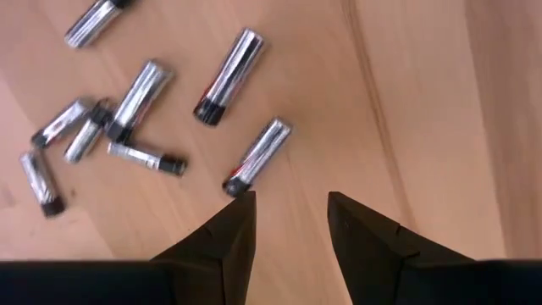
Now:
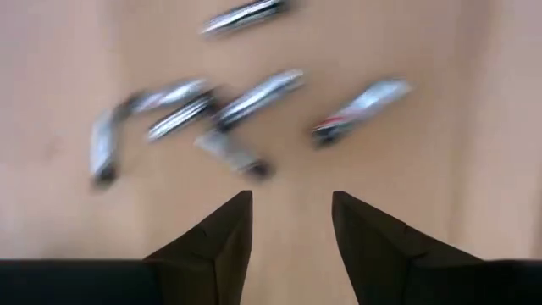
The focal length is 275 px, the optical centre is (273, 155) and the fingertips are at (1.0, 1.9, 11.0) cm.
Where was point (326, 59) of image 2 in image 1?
[187, 42]
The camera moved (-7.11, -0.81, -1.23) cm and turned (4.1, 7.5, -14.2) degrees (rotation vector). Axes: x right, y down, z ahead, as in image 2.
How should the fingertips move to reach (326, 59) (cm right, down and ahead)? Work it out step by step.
Same point in image 1: (187, 42)
Lens distortion: small
Corrected for the turn = (187, 42) rotated by (-4.1, -7.5, 14.2) degrees = (178, 38)
Parallax in x = 178 − 326 = -148 px
Pixels from centre = 178 − 273 = -95 px
Depth = (focal length × move right − pixels from centre × move ahead) ÷ parallax = (275 × (-7.11) − (-95) × (-1.23)) ÷ (-148) = (-1955.25 − 116.85) ÷ (-148) = -2072.1 ÷ (-148) = 14.0 cm
Right of the camera = (x − centre x) × depth ÷ focal length = (326 − 273) × 14.0 ÷ 275 = 2.7 cm
Down from the camera = (y − centre y) × depth ÷ focal length = (59 − 155) × 14.0 ÷ 275 = -4.9 cm
From the fingertips = (right, down, depth) − fingertips = (2.7, -4.9, 14.0) − (1.0, 1.9, 11.0) = (1.7, -6.8, 3.0) cm
Would the fingertips close on that exact spot? no
